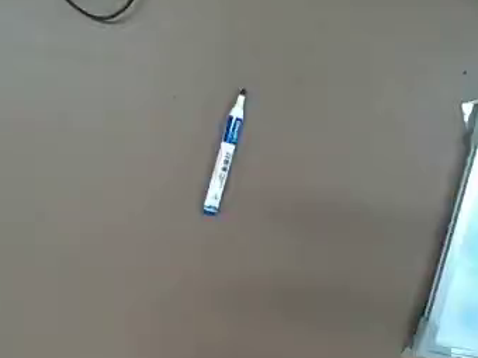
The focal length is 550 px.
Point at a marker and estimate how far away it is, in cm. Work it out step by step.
Location: (235, 118)
Edges: (209, 213), (243, 90)
Size in the image = √((243 − 209)² + (213 − 90)²) = 128 px
Real size ≈ 13.5 cm
Distance = focal length × real size / size in the image = 550 × 13.5 / 128 = 58.0 cm
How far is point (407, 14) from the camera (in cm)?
56.5
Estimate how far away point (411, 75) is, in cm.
57.9
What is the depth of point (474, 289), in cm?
62.5
